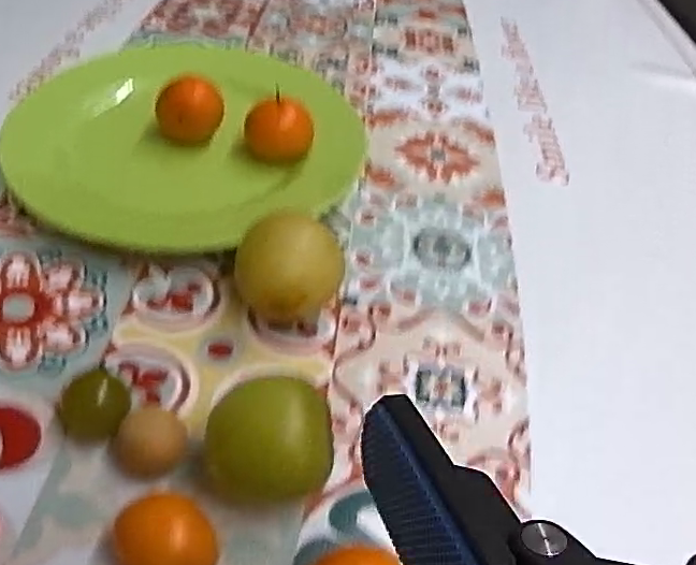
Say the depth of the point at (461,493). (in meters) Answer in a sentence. From where the picture was taken, the point at (461,493) is about 0.094 m away.
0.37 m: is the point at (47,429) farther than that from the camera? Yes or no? no
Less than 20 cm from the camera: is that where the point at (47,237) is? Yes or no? no
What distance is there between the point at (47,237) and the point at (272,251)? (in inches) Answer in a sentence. In the real scene, the point at (47,237) and the point at (272,251) are separated by 5.2 in, point to point.
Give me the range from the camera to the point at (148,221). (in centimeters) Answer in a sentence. Measured from the camera, the point at (148,221) is 32.4 cm away.
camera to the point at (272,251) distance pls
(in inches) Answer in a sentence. Measured from the camera, the point at (272,251) is 11.1 in away.
